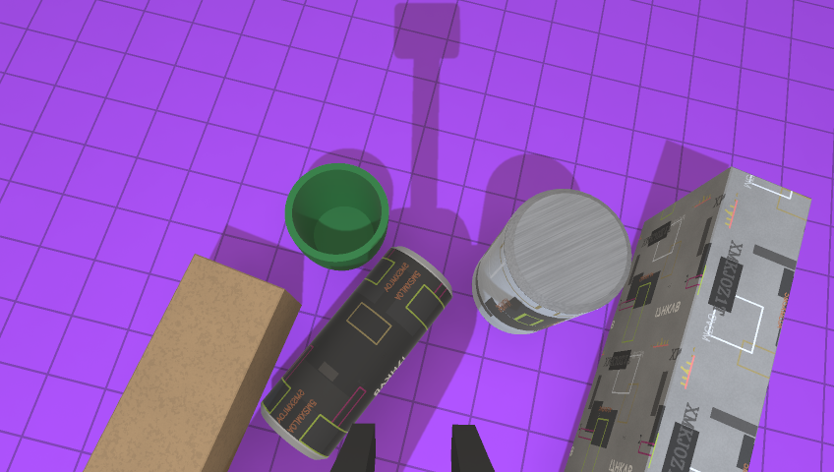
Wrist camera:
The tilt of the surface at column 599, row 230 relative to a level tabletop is 0 deg.
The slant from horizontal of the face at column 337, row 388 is 15 deg.
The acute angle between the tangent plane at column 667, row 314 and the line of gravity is 0 deg.
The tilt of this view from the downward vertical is 15 deg.
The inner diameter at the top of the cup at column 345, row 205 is 5 cm.
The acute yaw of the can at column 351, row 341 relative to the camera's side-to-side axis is 52 deg.
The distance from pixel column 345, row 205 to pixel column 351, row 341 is 11 cm.
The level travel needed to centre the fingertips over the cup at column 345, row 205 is 13 cm.
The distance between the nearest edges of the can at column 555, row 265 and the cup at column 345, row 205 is 6 cm.
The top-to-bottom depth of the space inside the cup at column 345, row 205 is 5 cm.
